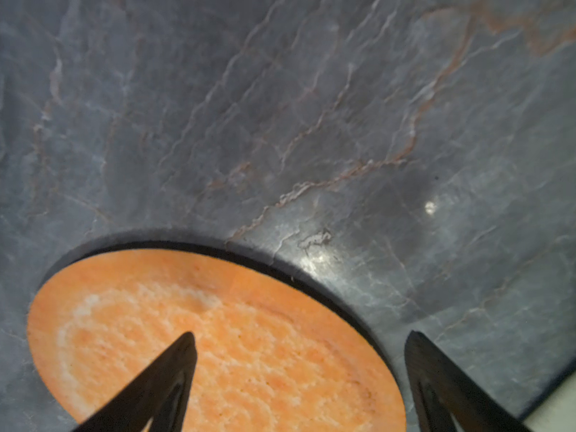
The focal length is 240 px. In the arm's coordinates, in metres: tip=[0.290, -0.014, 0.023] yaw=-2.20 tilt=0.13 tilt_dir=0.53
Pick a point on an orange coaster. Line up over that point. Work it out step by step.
Orange coaster: at (131, 336)
Where the gripper would land: (301, 332)
Gap right in the picture ≈ -0.084 m
Gap up in the picture ≈ -0.015 m
Picture right, in the arm's axes = (cos(yaw), sin(yaw)) = (cos(-2.20), sin(-2.20)) = (-0.589, -0.808)
Picture up, in the arm's axes = (-sin(yaw), cos(yaw)) = (0.808, -0.589)
Move = gap right × picture right + gap up × picture up = -0.084 × (-0.589, -0.808) + (-0.015) × (0.808, -0.589) = (0.037, 0.077) m
Goal = tip + move = (0.290, -0.014) + (0.037, 0.077) = (0.327, 0.063) m
Distance to move = √(0.037² + 0.077²) = 0.085 m
Lined up before moving (within 0.02 m)? 0.085 ≥ 0.02, so no
